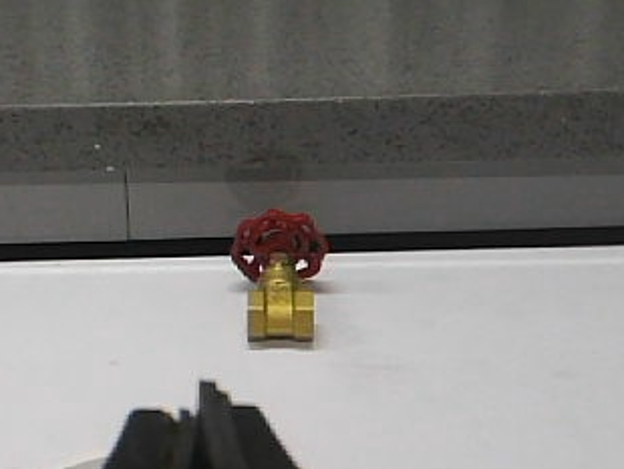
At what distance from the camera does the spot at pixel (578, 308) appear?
21.2 in
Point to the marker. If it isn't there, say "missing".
missing
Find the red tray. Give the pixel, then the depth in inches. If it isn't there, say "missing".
missing
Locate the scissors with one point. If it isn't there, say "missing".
missing
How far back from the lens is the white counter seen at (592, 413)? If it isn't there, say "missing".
17.8 in
